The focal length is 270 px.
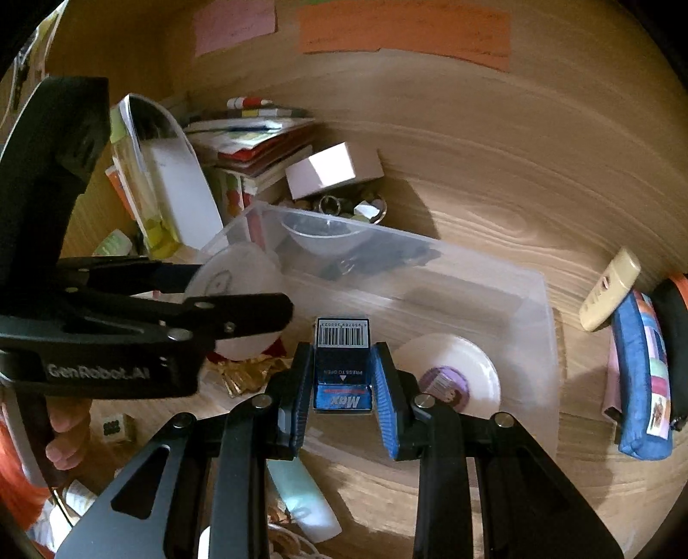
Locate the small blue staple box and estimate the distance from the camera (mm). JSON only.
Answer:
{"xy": [343, 366], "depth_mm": 115}

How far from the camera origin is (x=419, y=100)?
19.2cm

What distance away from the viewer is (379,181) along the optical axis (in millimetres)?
271

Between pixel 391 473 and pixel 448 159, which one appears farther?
pixel 448 159

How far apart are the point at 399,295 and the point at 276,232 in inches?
5.01

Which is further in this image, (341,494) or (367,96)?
(367,96)

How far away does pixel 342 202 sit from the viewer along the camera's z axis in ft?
0.785

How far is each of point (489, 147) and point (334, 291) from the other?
0.665 ft

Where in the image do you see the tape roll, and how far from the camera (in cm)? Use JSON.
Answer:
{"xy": [447, 370], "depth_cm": 12.3}

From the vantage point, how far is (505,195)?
214 mm

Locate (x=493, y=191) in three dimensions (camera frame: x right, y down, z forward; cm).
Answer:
(15.0, -9.2, 21.8)

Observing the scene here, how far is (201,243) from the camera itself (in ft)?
0.944

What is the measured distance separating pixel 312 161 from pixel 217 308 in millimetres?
172

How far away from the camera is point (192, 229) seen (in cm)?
27.7

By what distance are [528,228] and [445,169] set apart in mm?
107

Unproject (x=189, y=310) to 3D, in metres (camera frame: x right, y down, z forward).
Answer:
(-0.051, 0.008, 0.079)

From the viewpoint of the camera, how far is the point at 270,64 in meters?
0.217

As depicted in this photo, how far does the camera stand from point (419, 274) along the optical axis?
0.209 metres
